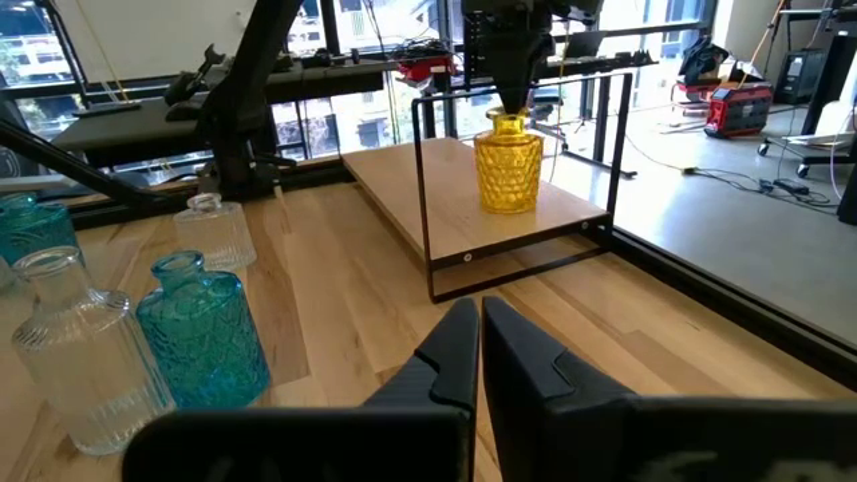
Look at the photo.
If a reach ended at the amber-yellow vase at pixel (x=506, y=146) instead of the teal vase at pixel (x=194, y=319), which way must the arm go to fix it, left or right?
left
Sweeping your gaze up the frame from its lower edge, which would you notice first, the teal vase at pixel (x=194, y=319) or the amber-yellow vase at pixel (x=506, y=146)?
the teal vase
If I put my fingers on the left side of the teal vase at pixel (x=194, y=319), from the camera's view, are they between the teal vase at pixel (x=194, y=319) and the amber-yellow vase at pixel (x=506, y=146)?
no
